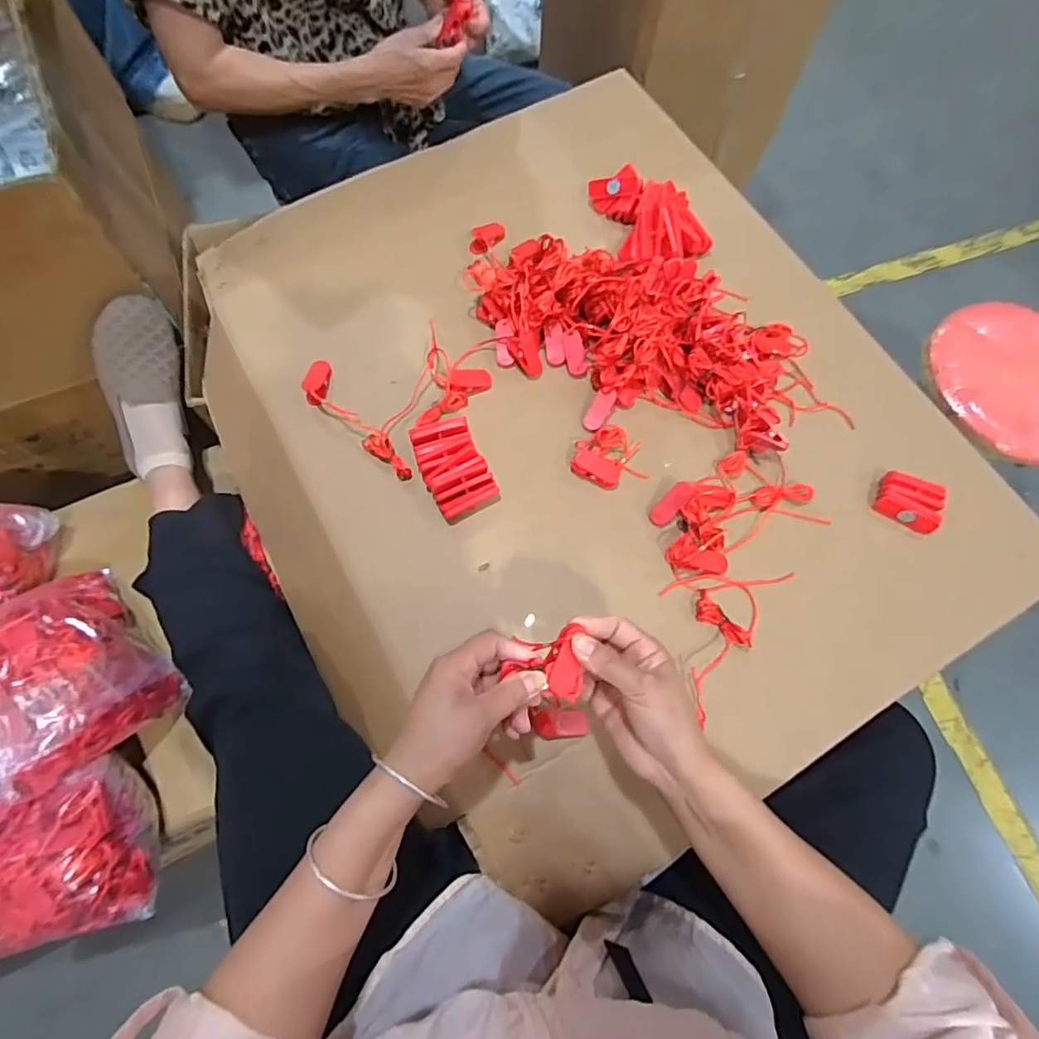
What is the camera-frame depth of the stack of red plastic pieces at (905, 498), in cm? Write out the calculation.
Opposite edges: (875, 490), (944, 514)
Physical size across the line of sight ~ 7.3 cm
Size in the image = sqrt((944 - 875)**2 + (514 - 490)**2) = 73 px
Focal length ~ 570 px
Depth = focal length * physical size / size in the image = 570 * 7.3 / 73 = 57.0 cm
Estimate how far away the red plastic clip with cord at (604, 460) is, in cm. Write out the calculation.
Opposite edges: (572, 472), (641, 472)
Physical size across the line of sight ~ 7.1 cm
Size in the image = 641 - 572 = 69 px
Depth = focal length * physical size / size in the image = 570 * 7.1 / 69 = 58.7 cm
